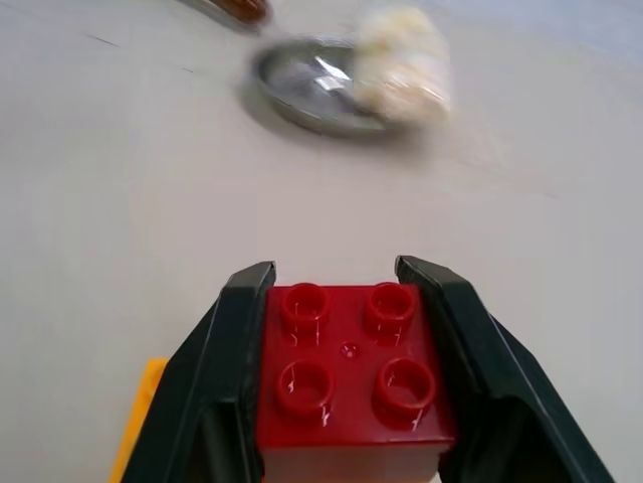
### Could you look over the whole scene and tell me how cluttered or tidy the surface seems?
The pale surface looks fairly uncluttered, with a wide bare stretch across the middle. Only a few items sit toward the top of the view, and they look blurred. A bit of something orange-yellow also peeks out at the lower left.

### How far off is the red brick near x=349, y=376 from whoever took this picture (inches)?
~2.6 inches.

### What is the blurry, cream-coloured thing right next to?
It is next to a shallow, shiny metal dish.

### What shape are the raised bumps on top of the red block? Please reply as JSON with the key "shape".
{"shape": "round"}

